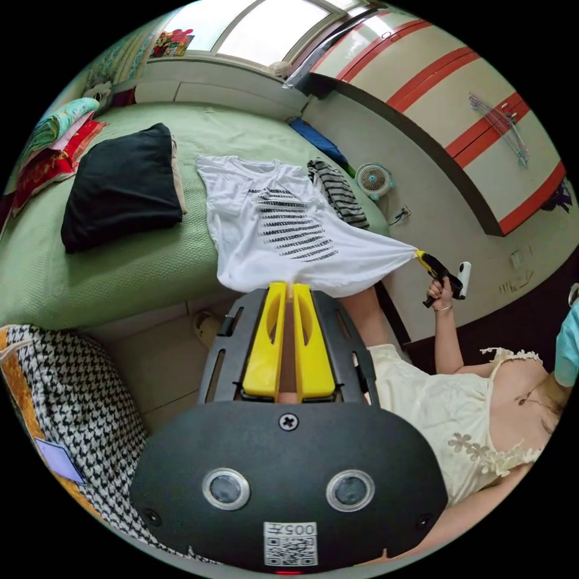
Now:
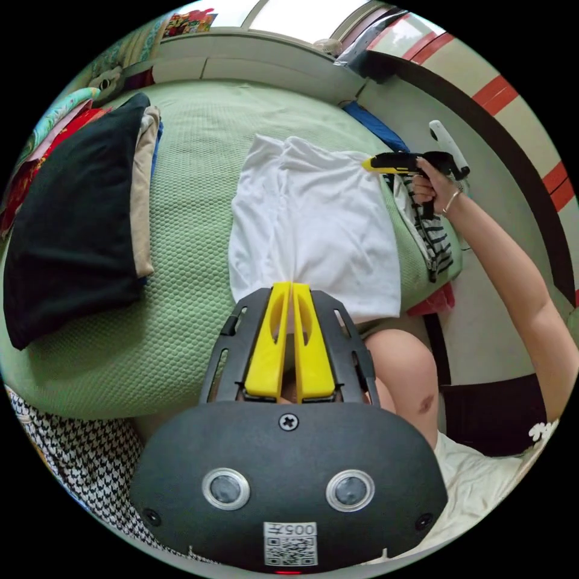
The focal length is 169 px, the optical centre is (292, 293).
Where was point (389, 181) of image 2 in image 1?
[312, 177]
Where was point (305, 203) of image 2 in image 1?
[254, 191]
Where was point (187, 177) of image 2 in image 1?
[194, 178]
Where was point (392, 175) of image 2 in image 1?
[313, 173]
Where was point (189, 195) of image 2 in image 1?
[197, 186]
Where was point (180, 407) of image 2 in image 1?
[190, 283]
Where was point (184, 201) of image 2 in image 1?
[195, 188]
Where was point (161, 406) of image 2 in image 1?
[180, 281]
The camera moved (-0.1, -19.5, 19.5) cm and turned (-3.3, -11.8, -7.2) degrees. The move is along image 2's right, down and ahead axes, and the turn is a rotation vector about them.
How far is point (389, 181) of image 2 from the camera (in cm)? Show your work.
Same point in image 1: (312, 177)
Lens distortion: too large to triangulate
Depth by eye ≈ 36.7 cm
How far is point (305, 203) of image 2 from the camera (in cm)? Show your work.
Same point in image 1: (254, 191)
Lens distortion: too large to triangulate
Depth by eye ≈ 23.8 cm
